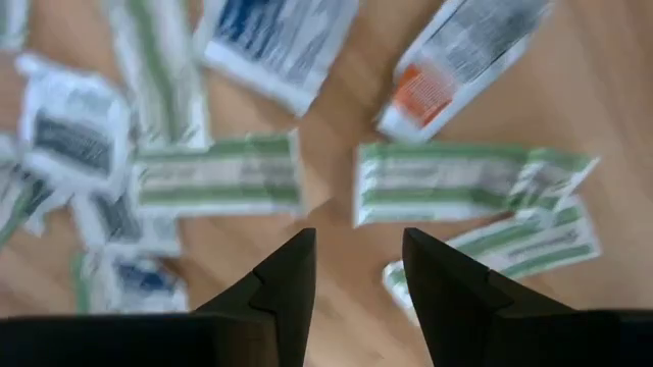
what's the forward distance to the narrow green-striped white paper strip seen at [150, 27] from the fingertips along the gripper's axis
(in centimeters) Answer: 3.8 centimeters or so.
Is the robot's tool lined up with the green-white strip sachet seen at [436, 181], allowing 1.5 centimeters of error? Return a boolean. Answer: False
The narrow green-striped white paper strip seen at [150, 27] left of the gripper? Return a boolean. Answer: True
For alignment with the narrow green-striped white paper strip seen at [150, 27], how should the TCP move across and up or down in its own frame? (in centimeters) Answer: Move the gripper 7.9 centimeters to the left and 6.8 centimeters up.
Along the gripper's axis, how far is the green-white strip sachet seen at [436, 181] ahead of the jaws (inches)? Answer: 1.2 inches along the approach axis.
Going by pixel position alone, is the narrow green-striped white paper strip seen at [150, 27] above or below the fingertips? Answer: The narrow green-striped white paper strip seen at [150, 27] appears above the fingertips in the picture.
